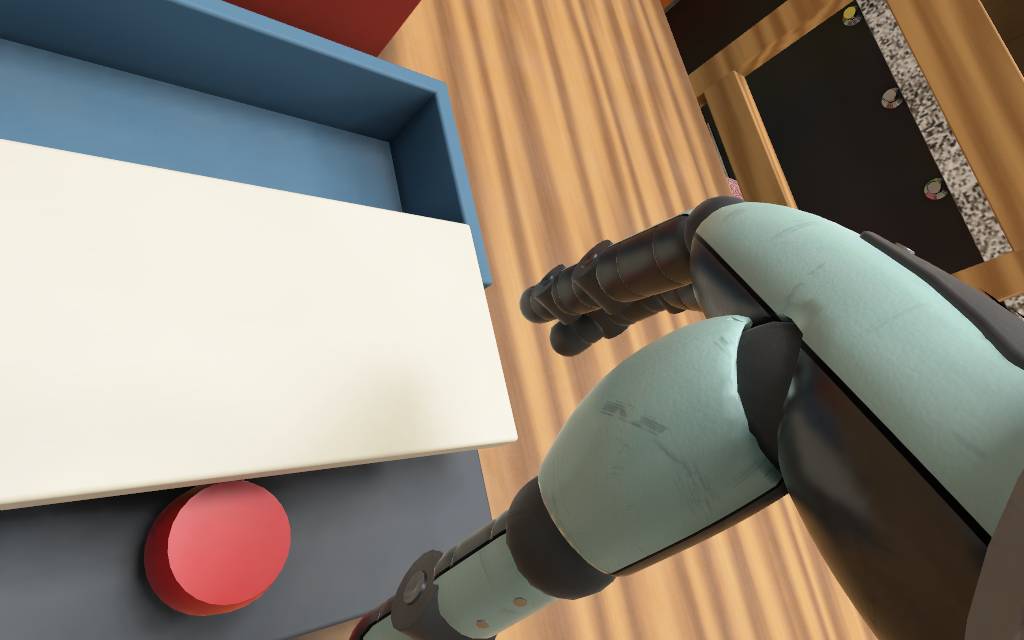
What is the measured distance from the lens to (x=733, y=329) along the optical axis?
0.08m

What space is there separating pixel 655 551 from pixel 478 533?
0.102 ft

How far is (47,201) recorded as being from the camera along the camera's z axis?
17.9 centimetres

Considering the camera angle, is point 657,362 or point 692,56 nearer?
point 657,362

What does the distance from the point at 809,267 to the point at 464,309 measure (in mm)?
198

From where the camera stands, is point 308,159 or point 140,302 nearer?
point 140,302

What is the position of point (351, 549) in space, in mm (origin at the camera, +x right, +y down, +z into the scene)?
(-63, 91, 249)

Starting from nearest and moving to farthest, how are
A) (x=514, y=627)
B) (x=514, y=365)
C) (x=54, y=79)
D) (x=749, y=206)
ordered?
(x=749, y=206), (x=54, y=79), (x=514, y=627), (x=514, y=365)

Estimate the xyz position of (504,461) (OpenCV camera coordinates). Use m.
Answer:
(-0.004, 0.078, 0.350)

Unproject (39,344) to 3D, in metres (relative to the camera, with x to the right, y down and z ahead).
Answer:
(-0.123, 0.006, 0.165)

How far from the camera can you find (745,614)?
0.44 m

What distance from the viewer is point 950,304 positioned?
6.7 cm

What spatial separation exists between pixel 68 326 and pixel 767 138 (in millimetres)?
845

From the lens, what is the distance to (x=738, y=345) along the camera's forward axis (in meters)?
0.08

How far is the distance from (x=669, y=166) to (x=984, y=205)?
0.84m

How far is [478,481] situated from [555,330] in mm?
139

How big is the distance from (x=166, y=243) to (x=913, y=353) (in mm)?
201

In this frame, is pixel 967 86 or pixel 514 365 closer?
pixel 514 365

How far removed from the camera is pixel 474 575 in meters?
0.10

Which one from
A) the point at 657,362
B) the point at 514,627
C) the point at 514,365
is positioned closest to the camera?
the point at 657,362

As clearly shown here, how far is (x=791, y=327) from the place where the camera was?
0.08 metres

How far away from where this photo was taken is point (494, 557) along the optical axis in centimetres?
9.6

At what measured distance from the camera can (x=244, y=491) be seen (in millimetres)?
200
